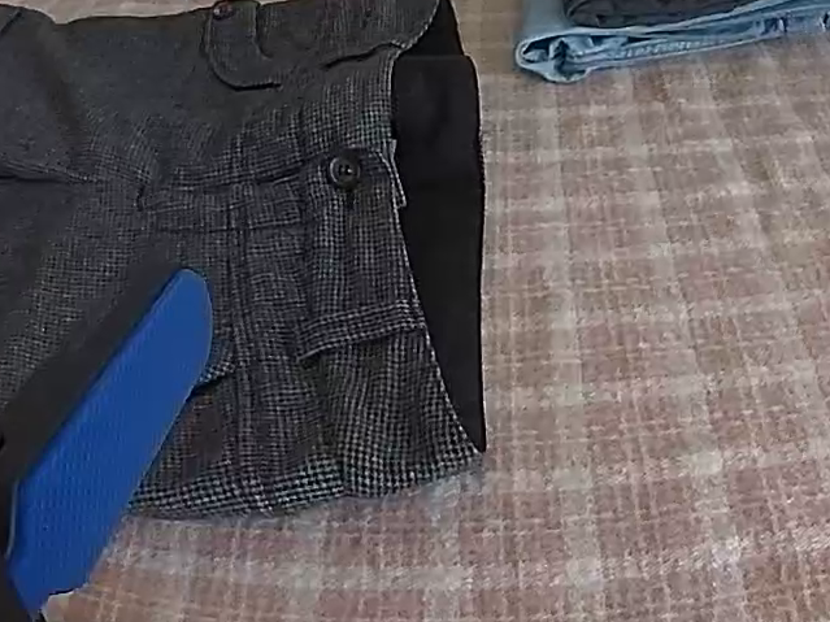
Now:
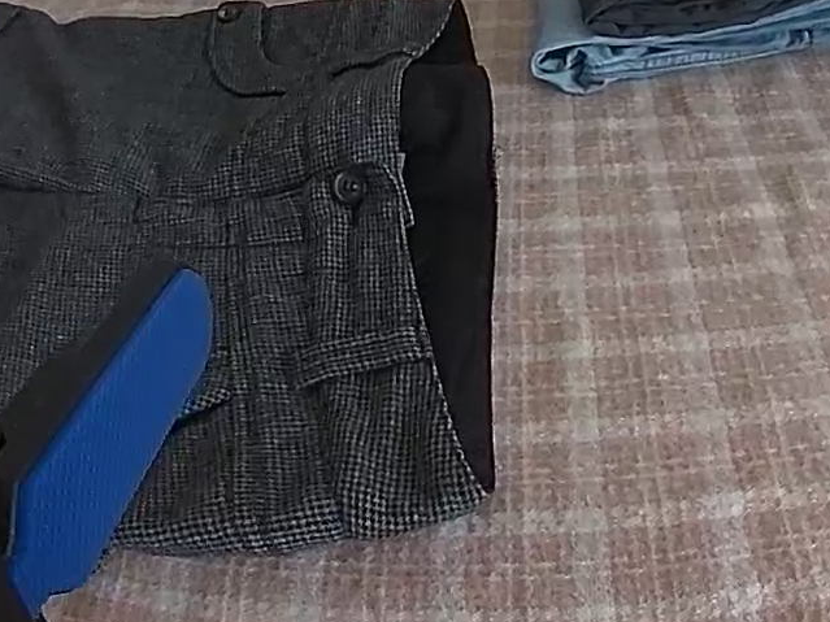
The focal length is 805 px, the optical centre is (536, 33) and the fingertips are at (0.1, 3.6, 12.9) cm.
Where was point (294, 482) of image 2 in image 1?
[296, 445]
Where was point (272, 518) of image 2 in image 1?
[276, 479]
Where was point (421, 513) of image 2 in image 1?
[417, 472]
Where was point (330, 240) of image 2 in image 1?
[326, 222]
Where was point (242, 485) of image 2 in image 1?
[247, 449]
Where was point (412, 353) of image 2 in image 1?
[406, 324]
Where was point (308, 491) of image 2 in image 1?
[310, 452]
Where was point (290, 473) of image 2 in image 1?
[292, 437]
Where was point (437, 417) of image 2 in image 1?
[430, 382]
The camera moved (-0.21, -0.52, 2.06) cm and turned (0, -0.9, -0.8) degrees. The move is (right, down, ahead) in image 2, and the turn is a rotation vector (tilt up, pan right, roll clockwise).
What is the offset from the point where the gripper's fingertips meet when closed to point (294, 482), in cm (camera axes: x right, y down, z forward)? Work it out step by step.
Match in image 1: (296, 445)
Lens distortion: too large to triangulate
Estimated depth ≈ 22.8 cm
Right of the camera ≈ -8.0 cm
Down from the camera ≈ 14.9 cm
From the fingertips = (right, down, depth) - fingertips = (-8.0, 14.9, 22.8) - (0.1, 3.6, 12.9) = (-8.1, 11.3, 9.9) cm
Between the fingers? no
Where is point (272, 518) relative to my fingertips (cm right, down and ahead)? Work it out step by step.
Match in image 1: (276, 479)
Lens distortion: too large to triangulate
Estimated depth ≈ 21.1 cm
Right of the camera ≈ -8.4 cm
Down from the camera ≈ 15.4 cm
From the fingertips = (right, down, depth) - fingertips = (-8.4, 15.4, 21.1) - (0.1, 3.6, 12.9) = (-8.5, 11.8, 8.2) cm
Between the fingers? no
